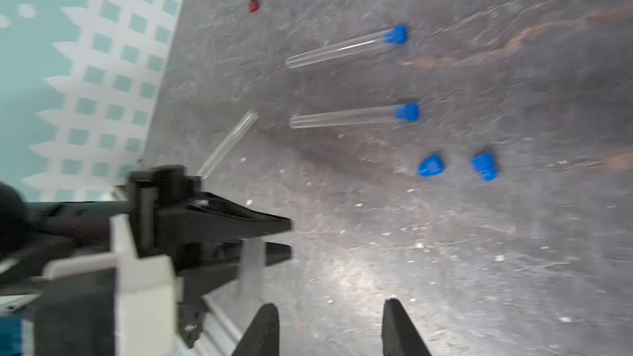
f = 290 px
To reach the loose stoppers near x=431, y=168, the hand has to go right.
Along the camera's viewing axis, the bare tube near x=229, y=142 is 447 mm out.
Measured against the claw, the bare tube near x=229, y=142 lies left.
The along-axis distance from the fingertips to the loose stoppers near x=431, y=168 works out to 172 mm.
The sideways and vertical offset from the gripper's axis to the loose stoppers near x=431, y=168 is 93 mm right and 36 mm down.
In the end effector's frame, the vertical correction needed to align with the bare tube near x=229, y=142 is 89 mm down.
